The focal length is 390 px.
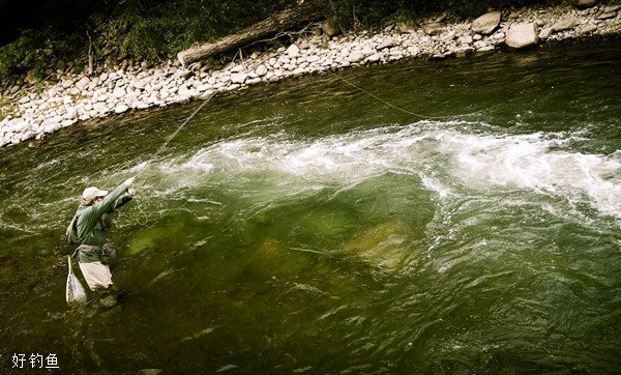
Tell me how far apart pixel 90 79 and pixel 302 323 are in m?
13.9

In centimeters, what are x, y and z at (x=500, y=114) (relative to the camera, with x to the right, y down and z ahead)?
(347, -133, 720)

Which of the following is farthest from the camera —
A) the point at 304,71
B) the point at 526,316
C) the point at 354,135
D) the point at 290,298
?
the point at 304,71

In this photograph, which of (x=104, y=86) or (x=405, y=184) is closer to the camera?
(x=405, y=184)

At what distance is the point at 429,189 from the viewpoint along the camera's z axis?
5617mm

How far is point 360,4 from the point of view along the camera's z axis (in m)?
13.1

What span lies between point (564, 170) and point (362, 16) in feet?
32.1

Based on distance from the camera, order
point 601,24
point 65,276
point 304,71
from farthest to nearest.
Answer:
point 304,71 → point 601,24 → point 65,276

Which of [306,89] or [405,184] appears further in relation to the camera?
[306,89]

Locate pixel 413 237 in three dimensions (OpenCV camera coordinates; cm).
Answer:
(125, 61, 480)

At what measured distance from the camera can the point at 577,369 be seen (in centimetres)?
305

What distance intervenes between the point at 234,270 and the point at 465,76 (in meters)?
7.27

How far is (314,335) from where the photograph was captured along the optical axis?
3.89 metres

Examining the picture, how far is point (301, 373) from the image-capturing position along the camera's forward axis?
353cm

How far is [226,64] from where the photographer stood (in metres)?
13.5

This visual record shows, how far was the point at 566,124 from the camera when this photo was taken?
20.6 ft

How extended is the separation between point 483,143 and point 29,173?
10.1 metres

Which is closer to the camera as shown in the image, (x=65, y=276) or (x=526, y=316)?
(x=526, y=316)

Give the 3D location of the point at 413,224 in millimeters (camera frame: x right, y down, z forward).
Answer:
(1316, 470, 5043)

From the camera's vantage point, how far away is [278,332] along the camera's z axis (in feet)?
13.1

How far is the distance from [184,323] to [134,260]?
5.76ft

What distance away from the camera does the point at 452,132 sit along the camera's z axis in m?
6.90

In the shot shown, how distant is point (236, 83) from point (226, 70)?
0.97m
